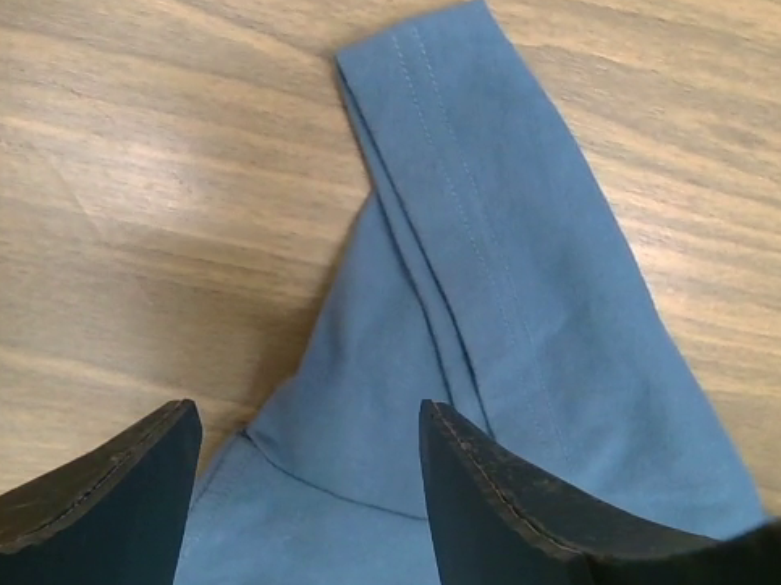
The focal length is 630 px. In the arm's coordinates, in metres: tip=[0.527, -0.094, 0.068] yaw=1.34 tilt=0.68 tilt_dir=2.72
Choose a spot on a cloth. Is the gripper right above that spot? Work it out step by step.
Cloth: pixel (487, 294)
Spot straight below the gripper: (291, 363)
Error right in the picture ≈ 0.060 m
Error up in the picture ≈ 0.019 m
Picture right, in the arm's axes = (cos(yaw), sin(yaw)) = (cos(1.34), sin(1.34)) = (0.229, 0.973)
Picture up, in the arm's axes = (-sin(yaw), cos(yaw)) = (-0.973, 0.229)
Move = error right × picture right + error up × picture up = 0.060 × (0.229, 0.973) + 0.019 × (-0.973, 0.229) = (-0.005, 0.063) m
New position = tip + move = (0.527, -0.094) + (-0.005, 0.063) = (0.522, -0.031) m
Distance to move = √((-0.005)² + 0.063²) = 0.063 m
Lined up (within 0.02 m)? 0.063 ≥ 0.02, so no
